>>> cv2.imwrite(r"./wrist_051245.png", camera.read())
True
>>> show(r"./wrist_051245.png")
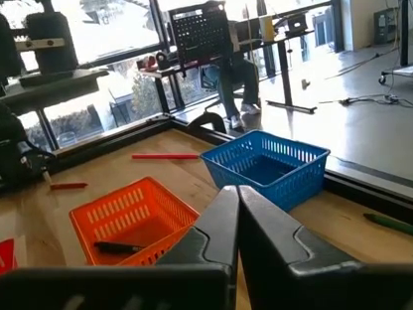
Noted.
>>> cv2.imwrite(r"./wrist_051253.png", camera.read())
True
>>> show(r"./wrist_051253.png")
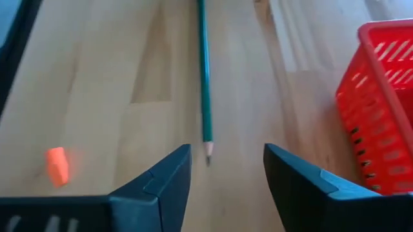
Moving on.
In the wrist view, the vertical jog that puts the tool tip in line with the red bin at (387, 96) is thirty millimetres up.
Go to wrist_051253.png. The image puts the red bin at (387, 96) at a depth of ninety-six millimetres.
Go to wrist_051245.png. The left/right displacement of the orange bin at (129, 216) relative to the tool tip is one hundred twenty-one millimetres to the left.
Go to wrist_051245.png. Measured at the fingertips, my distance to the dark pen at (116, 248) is three hundred twenty-five millimetres.
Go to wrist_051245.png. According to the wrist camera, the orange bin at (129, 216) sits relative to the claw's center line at one hundred eighty-nine millimetres down.
